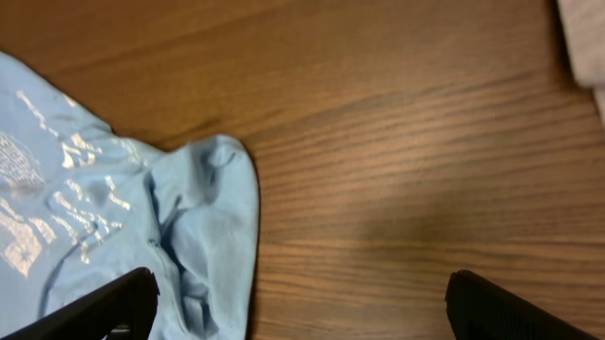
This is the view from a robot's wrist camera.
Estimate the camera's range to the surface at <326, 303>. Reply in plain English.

In camera coordinates, the surface at <326, 303> has a depth of 26.9 centimetres.

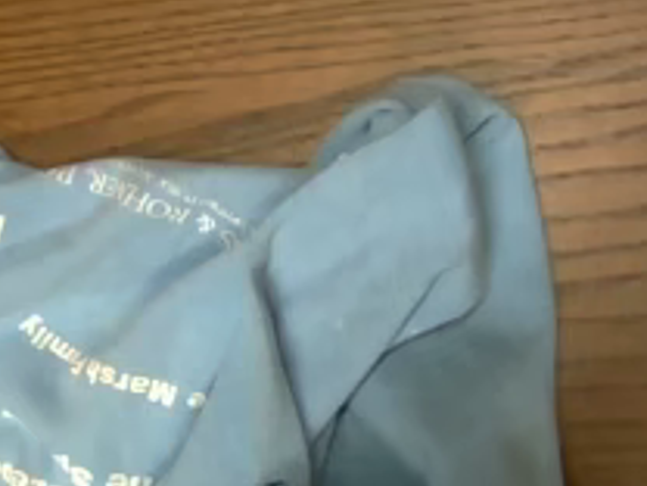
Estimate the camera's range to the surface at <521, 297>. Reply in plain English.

In camera coordinates, the surface at <521, 297> has a depth of 29.3 centimetres.

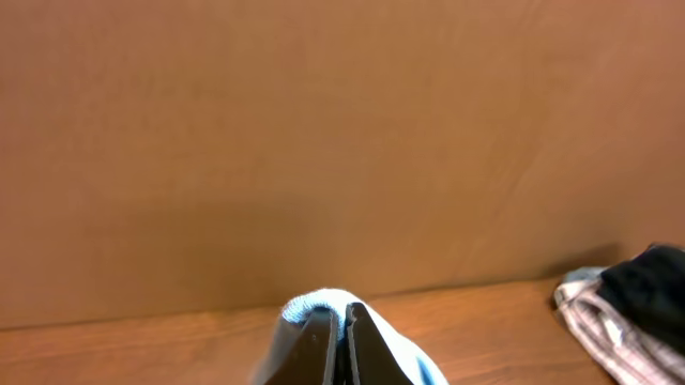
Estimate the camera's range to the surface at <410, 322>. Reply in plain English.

In camera coordinates, the surface at <410, 322> has a depth of 59.8 centimetres.

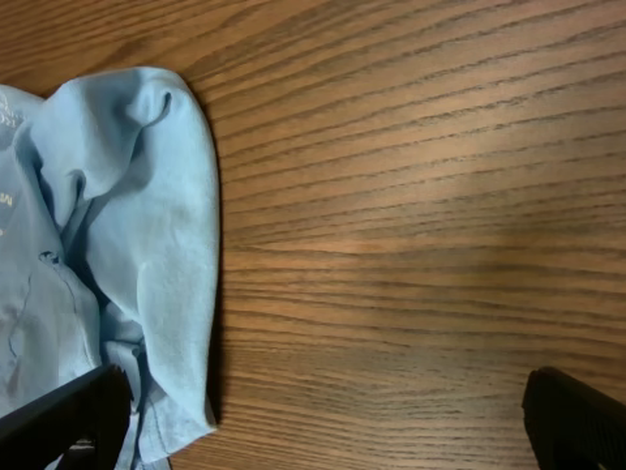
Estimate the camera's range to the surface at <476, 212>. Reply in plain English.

In camera coordinates, the surface at <476, 212> has a depth of 18.2 centimetres.

